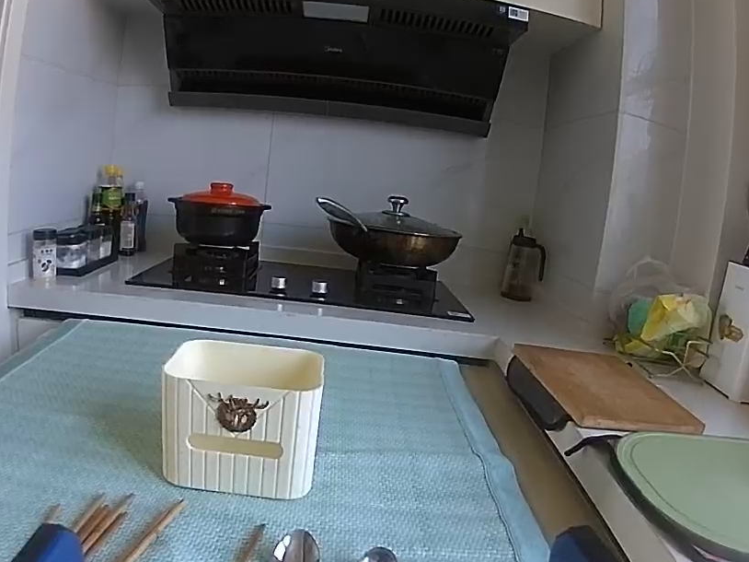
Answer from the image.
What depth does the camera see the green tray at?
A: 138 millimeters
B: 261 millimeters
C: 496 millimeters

C

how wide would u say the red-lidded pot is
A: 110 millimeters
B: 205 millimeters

B

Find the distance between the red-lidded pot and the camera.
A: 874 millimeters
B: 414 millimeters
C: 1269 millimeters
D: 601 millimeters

C

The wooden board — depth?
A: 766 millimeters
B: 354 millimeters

A

